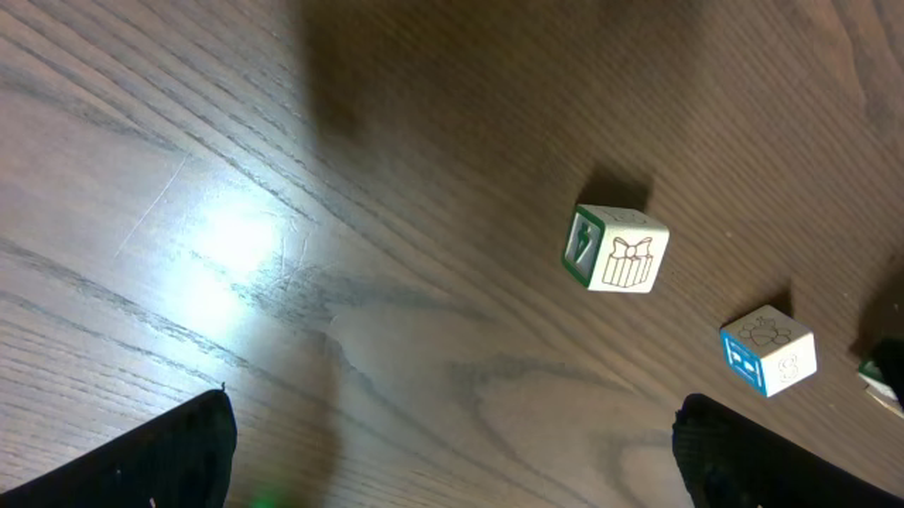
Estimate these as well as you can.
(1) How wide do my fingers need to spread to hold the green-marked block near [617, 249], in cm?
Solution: Close to 4.0 centimeters.
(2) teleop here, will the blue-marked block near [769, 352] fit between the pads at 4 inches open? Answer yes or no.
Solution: yes
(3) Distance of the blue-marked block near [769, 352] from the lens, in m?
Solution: Close to 0.230 meters.
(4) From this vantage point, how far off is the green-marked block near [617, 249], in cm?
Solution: The camera is 18.5 centimeters from the green-marked block near [617, 249].
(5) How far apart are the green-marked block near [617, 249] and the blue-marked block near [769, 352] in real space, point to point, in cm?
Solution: Approximately 11.6 centimeters.
